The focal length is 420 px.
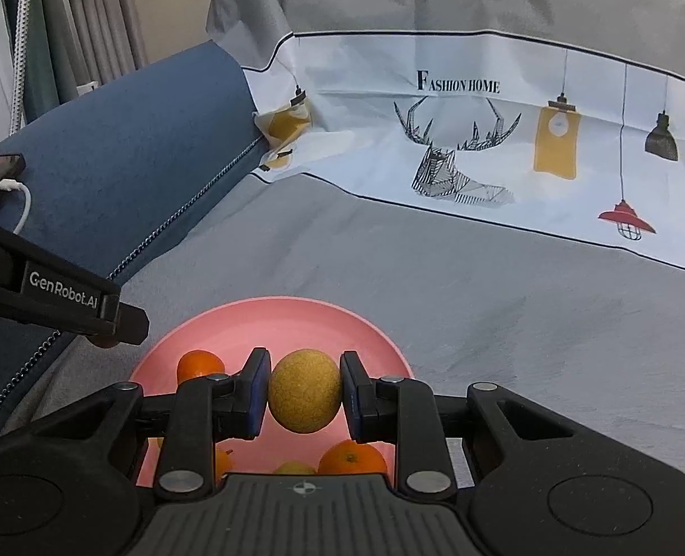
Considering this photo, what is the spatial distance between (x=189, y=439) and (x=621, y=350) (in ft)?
1.16

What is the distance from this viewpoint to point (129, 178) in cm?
34.8

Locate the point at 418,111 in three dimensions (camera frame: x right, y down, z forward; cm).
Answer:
(11.1, -23.6, 56.1)

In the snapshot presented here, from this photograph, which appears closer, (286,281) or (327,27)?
(286,281)

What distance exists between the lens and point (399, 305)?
1.171 feet

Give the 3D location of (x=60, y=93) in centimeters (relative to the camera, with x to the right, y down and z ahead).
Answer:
(-56.8, -37.4, 65.3)

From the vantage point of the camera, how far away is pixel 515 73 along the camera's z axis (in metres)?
0.47

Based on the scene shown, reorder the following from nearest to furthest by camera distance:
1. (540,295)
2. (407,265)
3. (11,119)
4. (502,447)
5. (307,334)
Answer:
(502,447) < (307,334) < (540,295) < (407,265) < (11,119)

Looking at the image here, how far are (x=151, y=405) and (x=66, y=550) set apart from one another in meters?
0.05

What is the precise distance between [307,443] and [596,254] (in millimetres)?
344

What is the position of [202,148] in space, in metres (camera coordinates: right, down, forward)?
(-0.159, -0.148, 0.446)

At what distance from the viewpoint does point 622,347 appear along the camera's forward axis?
0.30 m

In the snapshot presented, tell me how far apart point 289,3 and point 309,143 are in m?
0.22

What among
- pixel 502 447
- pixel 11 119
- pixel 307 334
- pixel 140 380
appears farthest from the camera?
pixel 11 119

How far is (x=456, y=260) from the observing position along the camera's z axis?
396 mm

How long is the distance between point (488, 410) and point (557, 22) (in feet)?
1.83

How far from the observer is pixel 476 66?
492 mm

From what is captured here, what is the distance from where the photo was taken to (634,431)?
0.24 metres

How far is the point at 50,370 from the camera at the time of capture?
0.27m

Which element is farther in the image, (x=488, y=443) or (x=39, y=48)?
(x=39, y=48)

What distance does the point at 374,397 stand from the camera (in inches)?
4.09

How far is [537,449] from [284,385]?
0.254 ft

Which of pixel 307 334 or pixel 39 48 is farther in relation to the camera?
pixel 39 48
